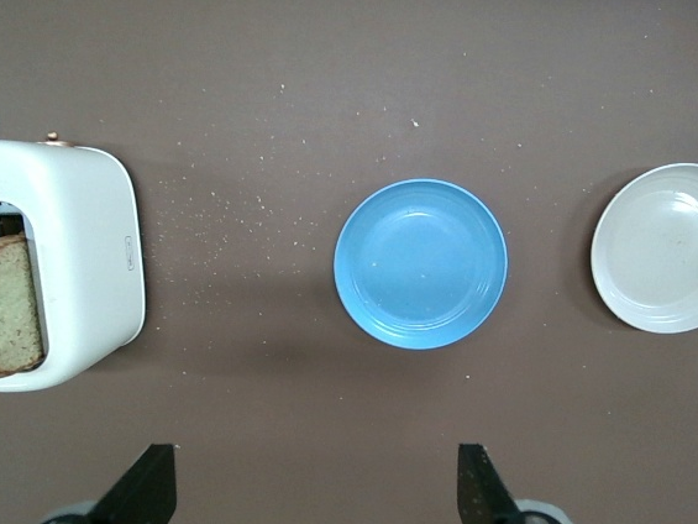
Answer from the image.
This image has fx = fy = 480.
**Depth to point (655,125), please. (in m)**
0.548 m

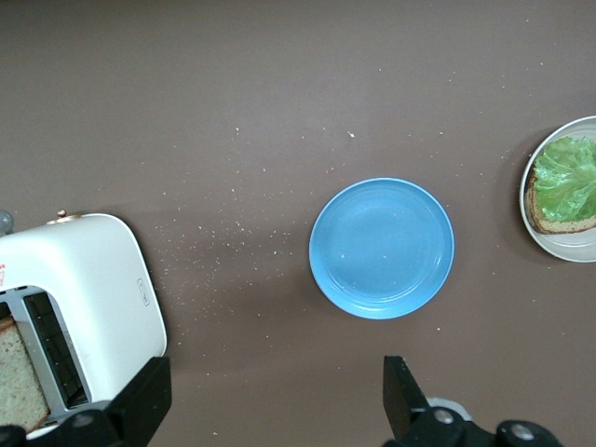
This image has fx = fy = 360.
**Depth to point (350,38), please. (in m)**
0.470 m

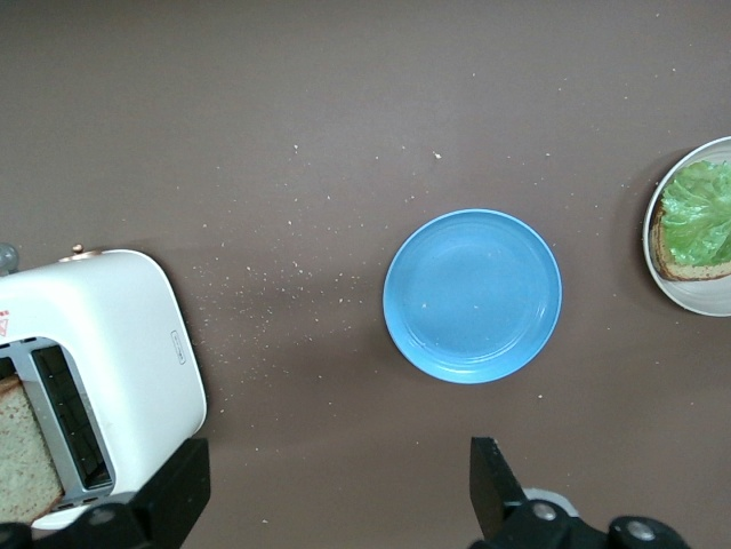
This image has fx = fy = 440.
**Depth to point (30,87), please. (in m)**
0.464 m

